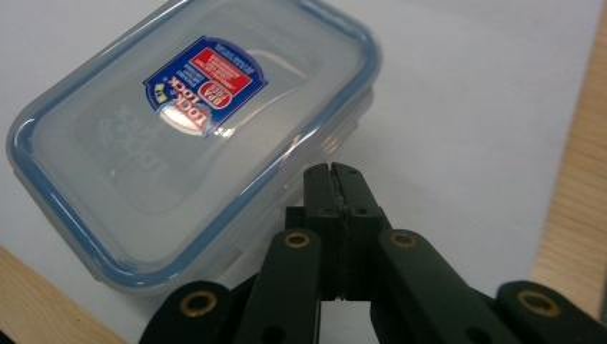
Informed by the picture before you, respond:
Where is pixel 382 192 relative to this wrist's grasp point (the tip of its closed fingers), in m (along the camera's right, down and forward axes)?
(0.029, 0.001, 0.033)

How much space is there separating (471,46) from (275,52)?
127 mm

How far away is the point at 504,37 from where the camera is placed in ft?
0.591

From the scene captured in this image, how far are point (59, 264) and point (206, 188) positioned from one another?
4.02 inches

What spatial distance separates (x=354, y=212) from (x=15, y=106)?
215mm

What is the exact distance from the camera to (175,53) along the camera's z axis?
0.117 m

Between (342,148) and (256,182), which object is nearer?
(256,182)

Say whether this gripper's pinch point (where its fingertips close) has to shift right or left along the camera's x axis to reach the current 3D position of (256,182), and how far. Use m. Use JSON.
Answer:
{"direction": "left", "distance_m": 0.024}

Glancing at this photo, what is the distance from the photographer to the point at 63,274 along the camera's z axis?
0.471 ft

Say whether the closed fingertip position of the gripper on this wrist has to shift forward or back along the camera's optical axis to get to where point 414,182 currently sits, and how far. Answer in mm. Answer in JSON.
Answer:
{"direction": "forward", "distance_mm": 34}

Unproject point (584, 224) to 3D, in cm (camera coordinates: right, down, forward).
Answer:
(12.9, 2.3, 14.1)

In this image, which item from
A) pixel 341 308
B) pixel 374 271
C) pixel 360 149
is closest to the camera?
pixel 374 271

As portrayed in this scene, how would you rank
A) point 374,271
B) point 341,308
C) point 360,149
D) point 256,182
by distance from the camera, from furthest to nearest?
1. point 360,149
2. point 341,308
3. point 256,182
4. point 374,271

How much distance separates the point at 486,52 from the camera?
0.579 feet

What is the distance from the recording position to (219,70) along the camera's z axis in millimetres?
114

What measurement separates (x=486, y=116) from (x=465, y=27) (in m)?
0.063

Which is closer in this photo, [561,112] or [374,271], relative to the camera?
[374,271]

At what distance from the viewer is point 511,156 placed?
5.89 inches

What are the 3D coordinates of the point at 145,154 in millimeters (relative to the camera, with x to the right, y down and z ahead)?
(-53, -6, 104)

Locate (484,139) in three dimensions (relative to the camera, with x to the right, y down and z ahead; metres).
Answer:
(0.091, -0.017, 0.154)

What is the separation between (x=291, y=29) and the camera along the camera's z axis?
0.122 metres

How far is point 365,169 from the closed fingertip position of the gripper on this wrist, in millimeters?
45

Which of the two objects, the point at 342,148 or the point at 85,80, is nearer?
the point at 85,80

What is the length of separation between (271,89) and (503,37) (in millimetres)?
154

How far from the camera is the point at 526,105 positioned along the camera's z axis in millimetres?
161

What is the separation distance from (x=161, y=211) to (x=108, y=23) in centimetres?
17.4

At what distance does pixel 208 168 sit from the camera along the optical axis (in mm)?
102
